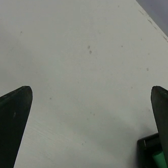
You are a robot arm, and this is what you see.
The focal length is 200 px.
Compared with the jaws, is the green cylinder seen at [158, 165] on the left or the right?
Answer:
right
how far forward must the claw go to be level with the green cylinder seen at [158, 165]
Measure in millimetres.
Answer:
approximately 36 millimeters
